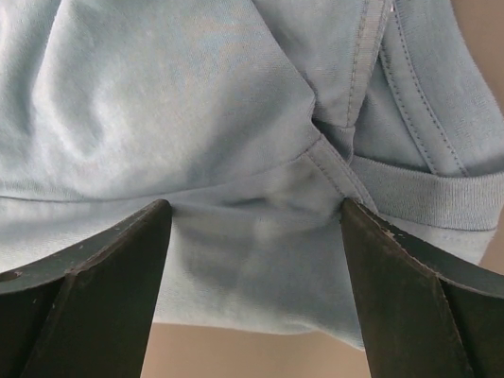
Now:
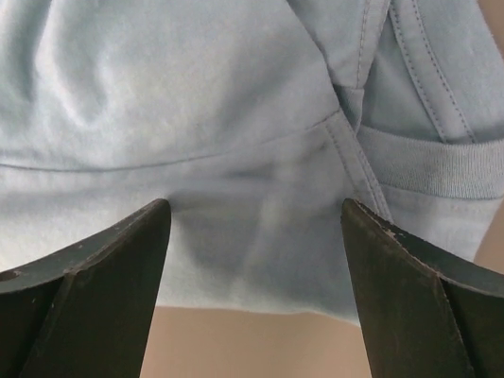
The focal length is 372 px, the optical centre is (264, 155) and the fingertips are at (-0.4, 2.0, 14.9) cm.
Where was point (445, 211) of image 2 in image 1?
[438, 240]
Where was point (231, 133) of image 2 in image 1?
[224, 166]
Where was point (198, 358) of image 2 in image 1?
out of view
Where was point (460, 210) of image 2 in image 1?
[453, 240]
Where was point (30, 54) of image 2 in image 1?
[27, 91]
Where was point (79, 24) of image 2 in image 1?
[75, 63]
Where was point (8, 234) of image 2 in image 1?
[5, 261]
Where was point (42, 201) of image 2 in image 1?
[40, 229]
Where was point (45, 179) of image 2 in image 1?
[46, 209]
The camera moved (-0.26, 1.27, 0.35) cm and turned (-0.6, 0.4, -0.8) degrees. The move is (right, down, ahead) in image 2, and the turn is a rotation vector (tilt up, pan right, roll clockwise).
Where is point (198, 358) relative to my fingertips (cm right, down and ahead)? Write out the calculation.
In image 1: out of view, so can't triangulate
Depth ≈ 18.9 cm
Right of the camera ≈ -3.4 cm
Down from the camera ≈ 10.5 cm
From the fingertips = (right, down, depth) − fingertips = (-3.4, 10.5, 18.9) − (-0.4, 2.0, 14.9) = (-3.0, 8.5, 4.0) cm
Between the fingers? no
